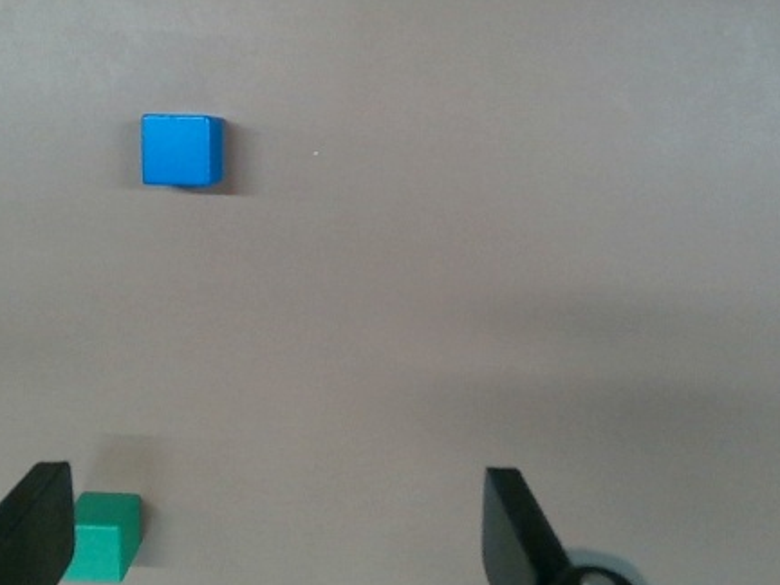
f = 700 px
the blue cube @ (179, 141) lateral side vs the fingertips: Left
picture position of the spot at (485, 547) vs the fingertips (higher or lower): Lower
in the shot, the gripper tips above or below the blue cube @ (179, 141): Below
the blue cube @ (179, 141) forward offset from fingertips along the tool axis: 34 centimetres
